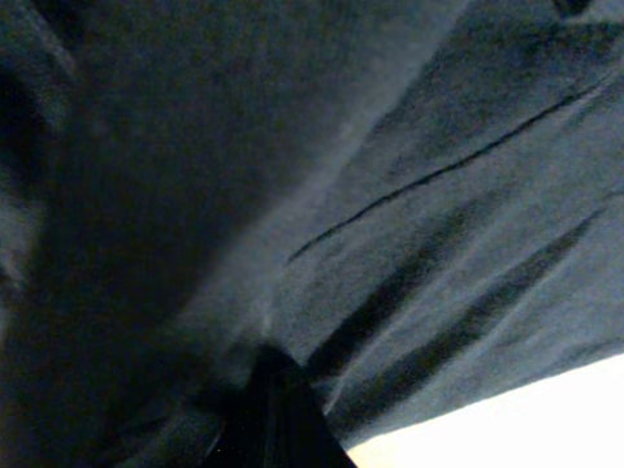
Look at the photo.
* **the black fabric located at column 449, row 195 depth estimate:** 93 mm.
* **the point at column 489, row 180 compared to the point at column 7, row 118, nearer:** The point at column 7, row 118.
* **real distance the black fabric located at column 449, row 195 to the point at column 520, row 232:** 25 mm.
* **dist the point at column 531, row 204 to the point at column 302, row 360:** 65 mm.
* **distance camera to the point at column 382, row 141:** 83 mm.
* **the point at column 343, row 369 to the point at column 382, row 141 straight line:** 54 mm.
* **camera range to the point at column 343, row 369:** 102 mm.
